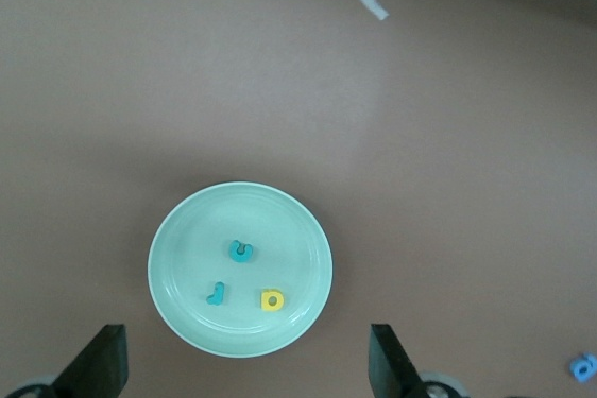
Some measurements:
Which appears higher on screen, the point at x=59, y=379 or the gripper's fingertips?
the gripper's fingertips
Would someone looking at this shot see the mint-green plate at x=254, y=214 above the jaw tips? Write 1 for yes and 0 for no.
1
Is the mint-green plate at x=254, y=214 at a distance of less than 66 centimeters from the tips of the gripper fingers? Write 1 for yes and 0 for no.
1
